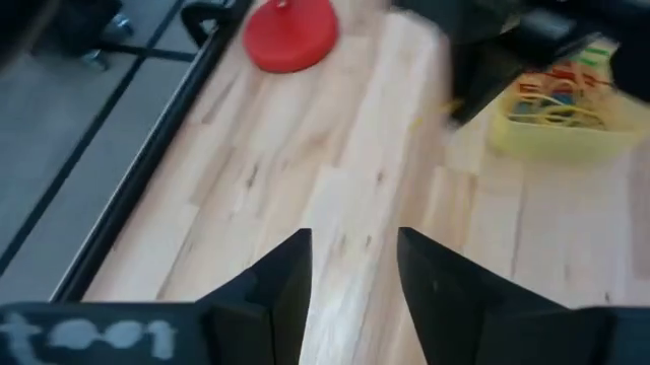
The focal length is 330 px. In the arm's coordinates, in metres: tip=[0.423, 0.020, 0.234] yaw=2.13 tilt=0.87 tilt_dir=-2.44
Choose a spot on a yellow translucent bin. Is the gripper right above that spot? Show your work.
Yellow translucent bin: at (531, 141)
Going straight down, the gripper lands at: (381, 325)
Gap right in the image ~ 0.161 m
Gap up in the image ~ 0.160 m
Image right, in the arm's axes = (cos(yaw), sin(yaw)) = (cos(2.13), sin(2.13)) = (-0.531, 0.848)
Image up, in the arm's axes = (-sin(yaw), cos(yaw)) = (-0.848, -0.531)
Move = gap right * image right + gap up * image up = 0.161 * (-0.531, 0.848) + 0.160 * (-0.848, -0.531) = (-0.221, 0.052) m
Target = tip + move = (0.423, 0.020) + (-0.221, 0.052) = (0.202, 0.072) m
Length of the move = sqrt((-0.221)**2 + 0.052**2) = 0.227 m
Lined up (within 0.02 m)? 0.227 >= 0.02, so no
